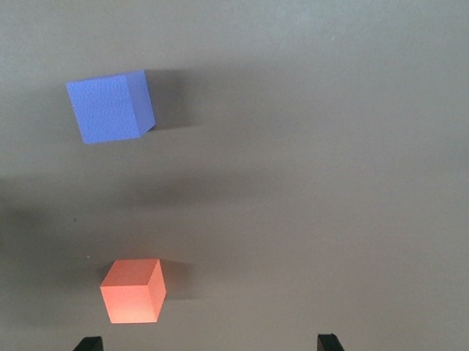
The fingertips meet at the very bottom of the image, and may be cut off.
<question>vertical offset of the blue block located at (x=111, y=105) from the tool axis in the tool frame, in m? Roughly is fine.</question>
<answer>Roughly 0.14 metres up.</answer>
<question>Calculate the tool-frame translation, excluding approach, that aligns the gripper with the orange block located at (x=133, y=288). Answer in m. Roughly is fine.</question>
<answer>To line the gripper up with the orange block located at (x=133, y=288) in its own frame, it should move 0.11 metres to the left and 0.07 metres down.</answer>
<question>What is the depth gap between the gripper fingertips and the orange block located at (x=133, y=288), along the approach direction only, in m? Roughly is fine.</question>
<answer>0.28 metres from the fingertips.</answer>
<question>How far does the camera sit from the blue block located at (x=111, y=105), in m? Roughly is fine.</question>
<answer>About 0.35 metres.</answer>
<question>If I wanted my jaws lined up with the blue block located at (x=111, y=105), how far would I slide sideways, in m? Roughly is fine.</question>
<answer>For the blue block located at (x=111, y=105): 0.11 metres to the left.</answer>
